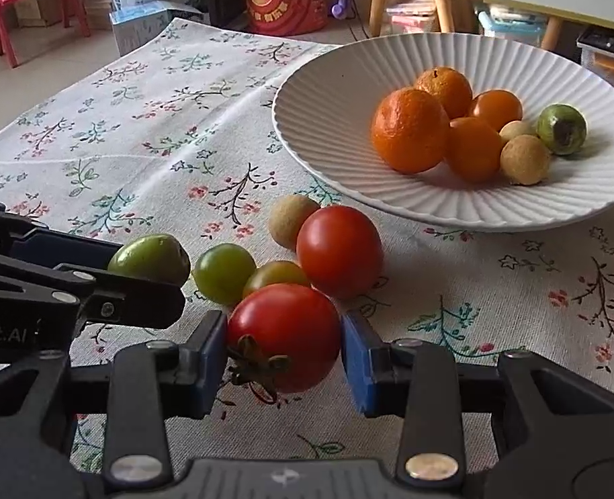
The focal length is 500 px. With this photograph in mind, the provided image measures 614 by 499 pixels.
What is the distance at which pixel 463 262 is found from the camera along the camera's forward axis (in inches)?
8.58

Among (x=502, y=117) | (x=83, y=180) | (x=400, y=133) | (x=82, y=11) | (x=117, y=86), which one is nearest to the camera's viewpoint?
(x=400, y=133)

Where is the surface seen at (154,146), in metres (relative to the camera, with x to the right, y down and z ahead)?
(-0.102, -0.068, 0.318)

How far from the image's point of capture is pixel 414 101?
22.9 centimetres

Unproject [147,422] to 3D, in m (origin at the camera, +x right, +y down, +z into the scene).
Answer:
(-0.023, 0.026, 0.069)

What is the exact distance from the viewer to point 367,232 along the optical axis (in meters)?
0.199

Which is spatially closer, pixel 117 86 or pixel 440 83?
pixel 440 83

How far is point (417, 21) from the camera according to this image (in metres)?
1.126

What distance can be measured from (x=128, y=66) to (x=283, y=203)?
30.1 centimetres

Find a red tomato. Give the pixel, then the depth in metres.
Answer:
(283, 334), 0.133 metres

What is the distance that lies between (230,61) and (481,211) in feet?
0.971

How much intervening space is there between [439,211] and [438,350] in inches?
4.16

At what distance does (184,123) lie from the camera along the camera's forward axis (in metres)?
0.335

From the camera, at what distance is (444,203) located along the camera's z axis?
21.3cm

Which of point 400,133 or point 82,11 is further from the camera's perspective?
point 82,11

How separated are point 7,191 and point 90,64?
127.5cm

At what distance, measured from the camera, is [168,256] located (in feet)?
0.601

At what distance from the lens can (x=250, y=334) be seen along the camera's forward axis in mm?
135
